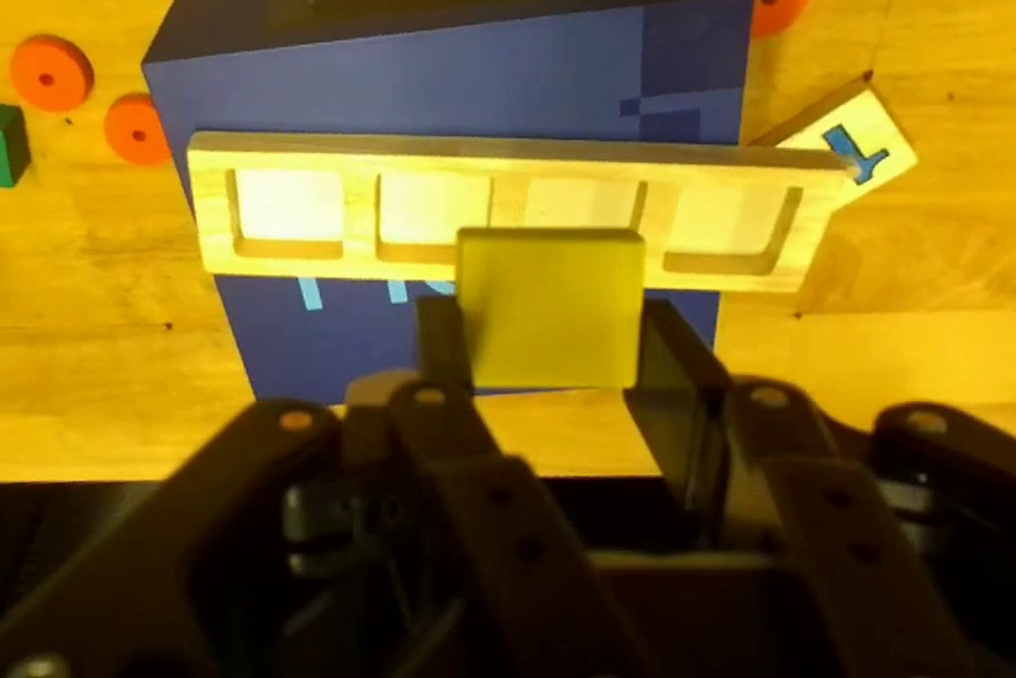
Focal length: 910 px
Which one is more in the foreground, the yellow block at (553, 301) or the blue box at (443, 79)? The yellow block.
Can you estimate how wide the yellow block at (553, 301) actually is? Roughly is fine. 3 centimetres.
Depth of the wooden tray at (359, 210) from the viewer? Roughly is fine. 31 centimetres.
